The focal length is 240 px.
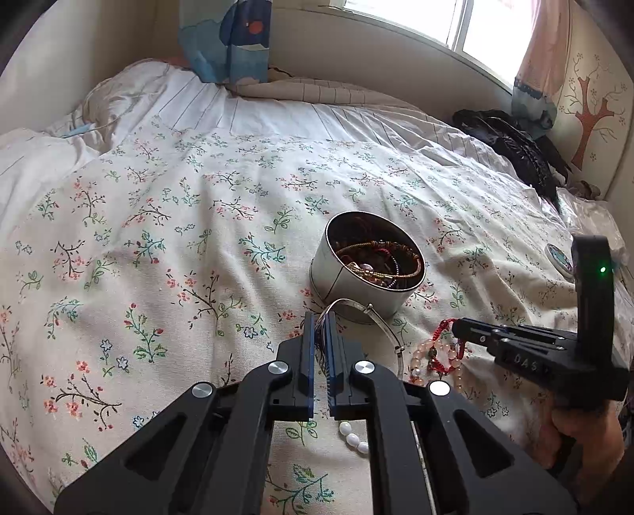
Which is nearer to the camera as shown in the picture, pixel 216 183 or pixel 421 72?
pixel 216 183

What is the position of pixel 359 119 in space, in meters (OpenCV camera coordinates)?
(0.134, -0.415, 0.643)

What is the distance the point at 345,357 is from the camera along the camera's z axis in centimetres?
8.7

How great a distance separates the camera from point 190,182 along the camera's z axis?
0.998 ft

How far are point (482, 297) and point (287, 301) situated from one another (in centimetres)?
22.3

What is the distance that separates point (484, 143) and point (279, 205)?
898 millimetres

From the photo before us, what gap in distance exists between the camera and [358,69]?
0.802 metres

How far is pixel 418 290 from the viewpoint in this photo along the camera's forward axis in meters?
0.246

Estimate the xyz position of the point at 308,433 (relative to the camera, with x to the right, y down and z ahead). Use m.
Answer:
(-0.004, 0.110, 0.124)

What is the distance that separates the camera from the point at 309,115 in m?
0.614

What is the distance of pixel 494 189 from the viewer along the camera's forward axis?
0.515m

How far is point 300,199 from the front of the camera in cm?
30.7

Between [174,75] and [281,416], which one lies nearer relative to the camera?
[281,416]

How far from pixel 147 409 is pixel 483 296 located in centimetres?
33.9

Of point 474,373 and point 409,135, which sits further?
point 409,135

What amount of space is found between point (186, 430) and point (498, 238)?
456mm

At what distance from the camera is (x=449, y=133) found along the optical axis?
686 millimetres
